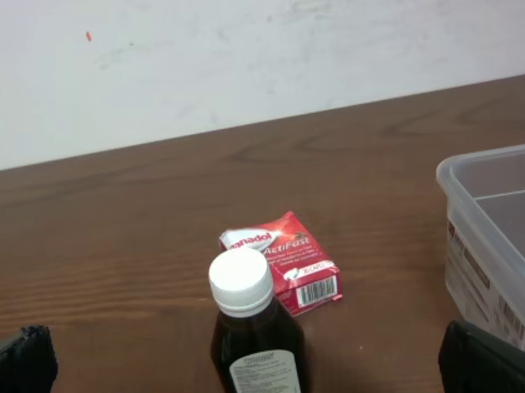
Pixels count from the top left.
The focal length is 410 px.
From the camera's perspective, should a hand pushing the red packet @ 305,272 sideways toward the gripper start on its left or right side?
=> Right.
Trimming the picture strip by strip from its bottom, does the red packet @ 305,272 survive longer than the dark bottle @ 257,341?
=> Yes.
